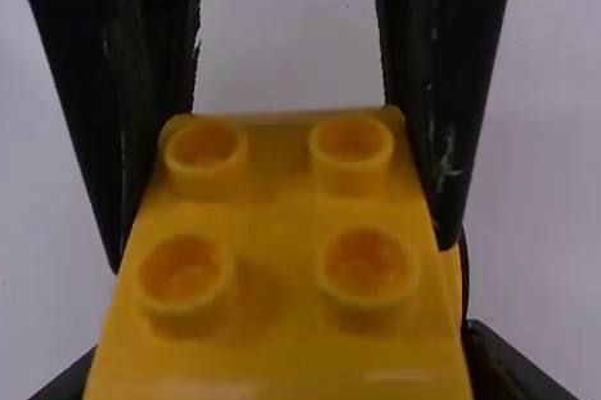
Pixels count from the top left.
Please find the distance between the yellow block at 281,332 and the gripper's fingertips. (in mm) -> 47 mm
